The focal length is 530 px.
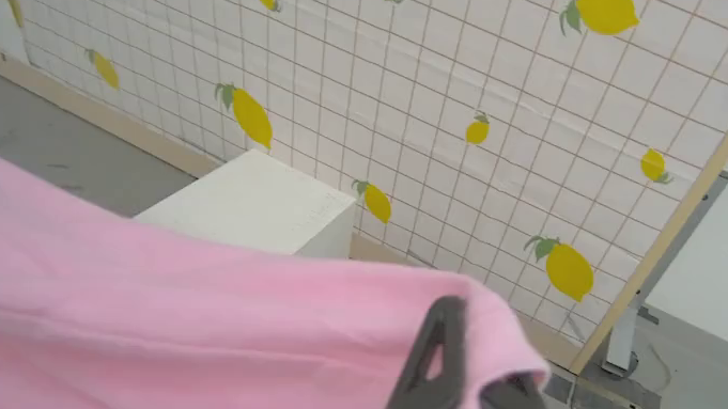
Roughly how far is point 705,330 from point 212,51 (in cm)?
98.4

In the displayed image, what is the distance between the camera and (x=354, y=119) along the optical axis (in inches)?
33.14

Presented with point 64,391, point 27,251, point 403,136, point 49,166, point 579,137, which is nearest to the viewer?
point 64,391

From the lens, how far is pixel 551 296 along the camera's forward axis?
31.49 inches

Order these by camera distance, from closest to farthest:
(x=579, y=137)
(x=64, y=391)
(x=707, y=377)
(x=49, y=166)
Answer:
(x=64, y=391) < (x=579, y=137) < (x=707, y=377) < (x=49, y=166)

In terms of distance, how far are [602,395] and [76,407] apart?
2.846 ft

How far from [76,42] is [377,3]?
2.210 feet

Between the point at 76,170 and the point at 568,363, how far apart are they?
1.011 meters

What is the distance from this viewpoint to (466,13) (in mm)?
670

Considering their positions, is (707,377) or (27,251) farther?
(707,377)

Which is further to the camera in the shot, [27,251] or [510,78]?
[510,78]

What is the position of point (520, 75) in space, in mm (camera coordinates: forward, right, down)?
(668, 199, -164)

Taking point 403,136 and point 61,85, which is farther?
point 61,85

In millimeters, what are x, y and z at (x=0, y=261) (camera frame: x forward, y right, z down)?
(206, -129, 21)

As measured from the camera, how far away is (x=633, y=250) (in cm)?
68.9

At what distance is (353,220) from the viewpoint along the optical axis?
3.125ft

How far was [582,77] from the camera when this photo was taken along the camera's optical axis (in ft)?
2.061

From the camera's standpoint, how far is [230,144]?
40.38 inches

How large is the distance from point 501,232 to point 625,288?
202mm

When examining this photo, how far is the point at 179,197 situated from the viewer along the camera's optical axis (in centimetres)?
87.7

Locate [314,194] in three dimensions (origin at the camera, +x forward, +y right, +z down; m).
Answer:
(0.920, -0.079, -0.014)

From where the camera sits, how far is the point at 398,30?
2.400 ft

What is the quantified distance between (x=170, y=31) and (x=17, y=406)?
0.870 metres
